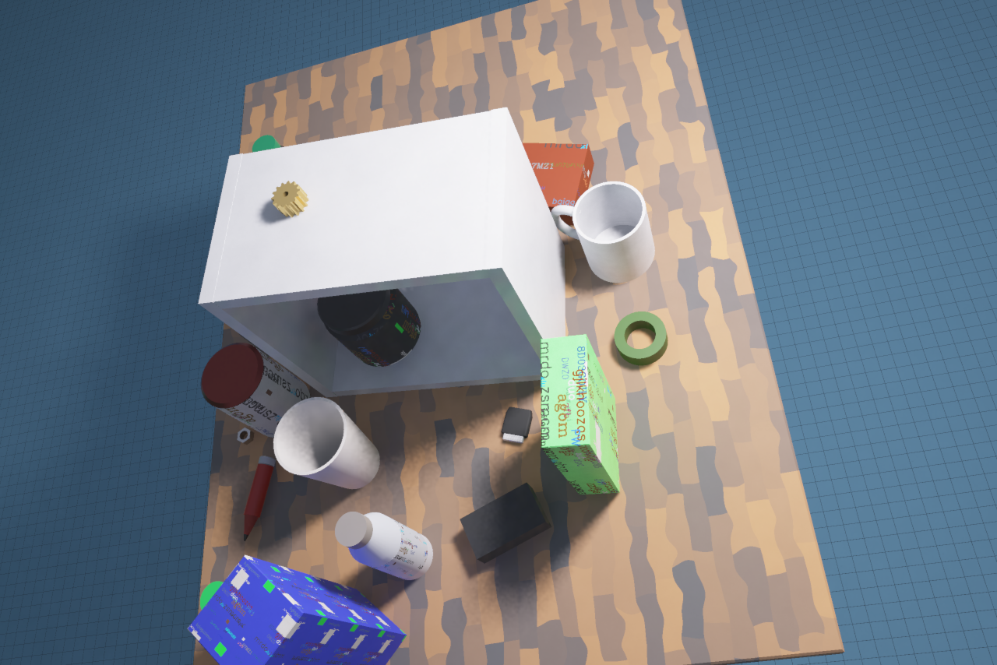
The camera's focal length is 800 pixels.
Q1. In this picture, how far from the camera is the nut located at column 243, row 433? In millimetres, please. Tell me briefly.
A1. The nut located at column 243, row 433 sits about 922 millimeters away.

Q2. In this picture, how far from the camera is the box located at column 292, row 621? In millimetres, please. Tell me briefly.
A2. The box located at column 292, row 621 sits about 597 millimeters away.

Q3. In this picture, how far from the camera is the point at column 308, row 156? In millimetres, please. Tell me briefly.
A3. The point at column 308, row 156 sits about 743 millimeters away.

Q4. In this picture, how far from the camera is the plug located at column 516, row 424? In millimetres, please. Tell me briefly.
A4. The plug located at column 516, row 424 sits about 825 millimeters away.

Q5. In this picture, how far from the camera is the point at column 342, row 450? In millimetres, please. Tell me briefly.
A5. The point at column 342, row 450 sits about 764 millimeters away.

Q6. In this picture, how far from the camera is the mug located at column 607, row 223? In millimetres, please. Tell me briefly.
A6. The mug located at column 607, row 223 sits about 889 millimeters away.

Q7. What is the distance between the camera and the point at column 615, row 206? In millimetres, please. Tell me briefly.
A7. 863 millimeters, roughly.

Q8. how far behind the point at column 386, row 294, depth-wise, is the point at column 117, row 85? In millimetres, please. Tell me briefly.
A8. Depth difference is 1855 millimeters.

